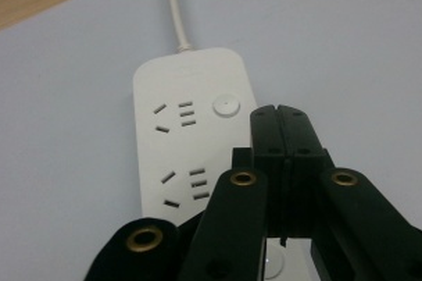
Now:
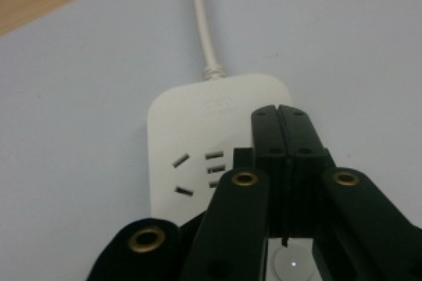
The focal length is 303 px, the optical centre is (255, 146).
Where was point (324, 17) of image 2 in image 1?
[277, 12]
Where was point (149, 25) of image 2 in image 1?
[132, 20]
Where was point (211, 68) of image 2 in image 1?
[183, 47]
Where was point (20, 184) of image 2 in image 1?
[25, 143]
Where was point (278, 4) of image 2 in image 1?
[240, 3]
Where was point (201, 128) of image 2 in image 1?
[176, 87]
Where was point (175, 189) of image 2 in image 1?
[156, 129]
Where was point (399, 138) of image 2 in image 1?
[335, 100]
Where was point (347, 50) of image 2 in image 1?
[296, 37]
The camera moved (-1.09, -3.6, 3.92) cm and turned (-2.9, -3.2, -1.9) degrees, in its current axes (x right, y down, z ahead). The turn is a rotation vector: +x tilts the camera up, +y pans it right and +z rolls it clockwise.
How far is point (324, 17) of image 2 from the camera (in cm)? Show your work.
Match in image 1: (277, 12)
Lens distortion: small
With the camera's turn undone = (277, 12) rotated by (2.9, 3.2, 1.9) degrees = (300, -7)
Parallax in x = 300 - 324 = -24 px
Pixels from centre = 300 - 255 = 45 px
Depth = (focal length × move right - pixels from centre × move ahead) / parallax = (303 × (-1.09) - 45 × 3.92) / (-24) = (-330.27 - 176.4) / (-24) = -506.67 / (-24) = 21.1 cm
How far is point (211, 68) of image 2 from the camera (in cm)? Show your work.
Match in image 1: (183, 47)
Lens distortion: small
With the camera's turn undone = (183, 47) rotated by (2.9, 3.2, 1.9) degrees = (203, 29)
Parallax in y = 29 - 68 = -39 px
Pixels from centre = 29 - 146 = -117 px
Depth = (focal length × move down - pixels from centre × move ahead) / parallax = (303 × (-3.6) - (-117) × 3.92) / (-39) = (-1090.8 - (-458.64)) / (-39) = -632.16 / (-39) = 16.2 cm
